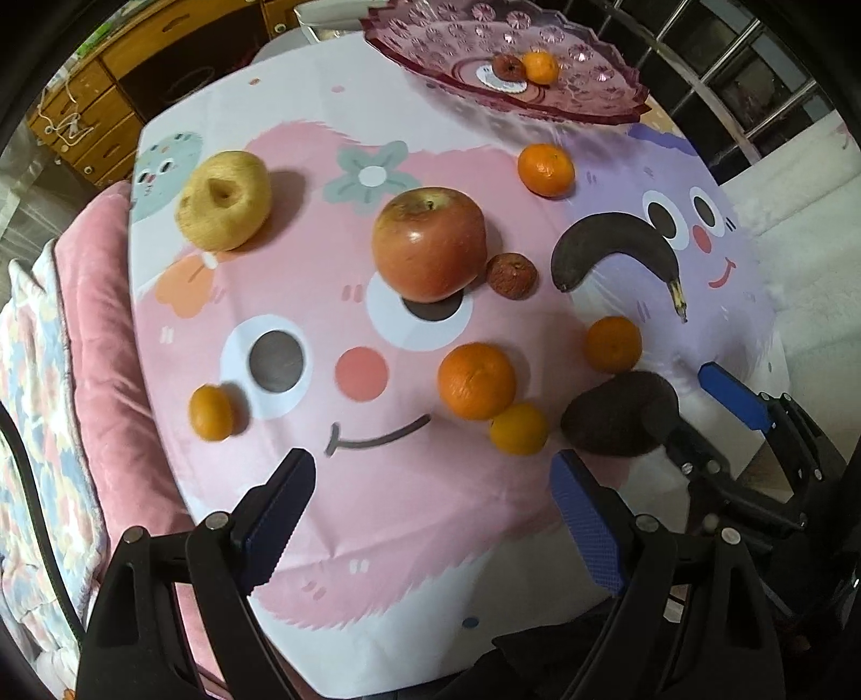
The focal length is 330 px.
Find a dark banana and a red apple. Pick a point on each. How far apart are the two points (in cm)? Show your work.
Dark banana: at (596, 237), depth ≈ 20.2 cm
Red apple: at (429, 244), depth ≈ 16.0 cm
Gap in the image plane ≈ 12.3 cm
Depth gap = 20.2 − 16.0 = 4.2 cm
Distance = √(gap in the image plane² + depth gap²) = √(12.3² + 4.2²) = 13.0 cm
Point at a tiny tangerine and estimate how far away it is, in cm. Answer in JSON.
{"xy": [614, 341], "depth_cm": 18.6}
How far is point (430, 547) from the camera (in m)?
0.19
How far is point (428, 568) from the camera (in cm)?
19.3
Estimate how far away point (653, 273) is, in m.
0.23
